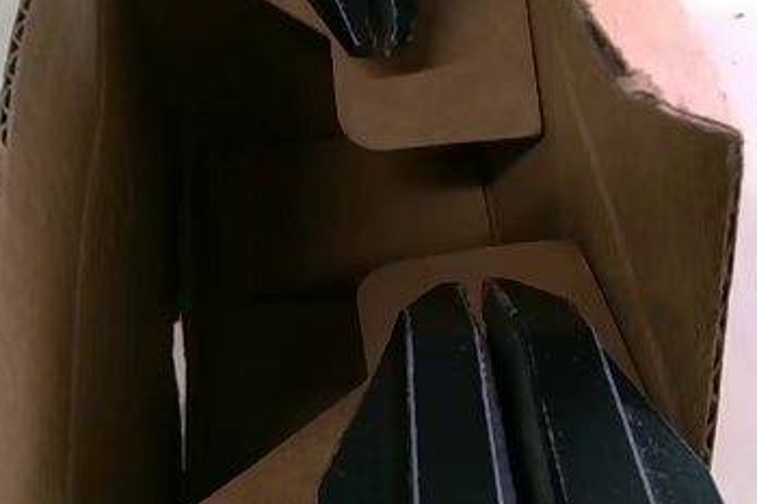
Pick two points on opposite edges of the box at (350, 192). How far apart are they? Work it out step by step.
Physical span ≈ 7.8 cm
Edge pixels: (14, 33), (719, 367)
Span in pixels = sqrt((719 - 14)^2 + (367 - 33)^2) = 780 px
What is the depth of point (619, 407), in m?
0.068
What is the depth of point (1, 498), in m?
0.073
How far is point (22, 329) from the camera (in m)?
0.079
